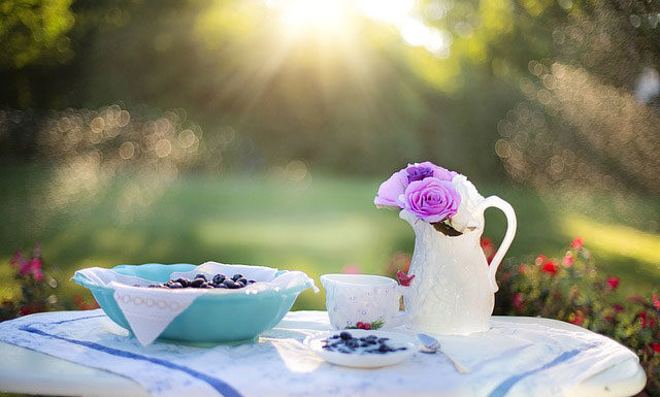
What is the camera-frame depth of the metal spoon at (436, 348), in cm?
123.5
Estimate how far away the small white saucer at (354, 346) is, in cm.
111.8
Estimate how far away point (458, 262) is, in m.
1.383
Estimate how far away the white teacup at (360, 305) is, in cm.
135.8
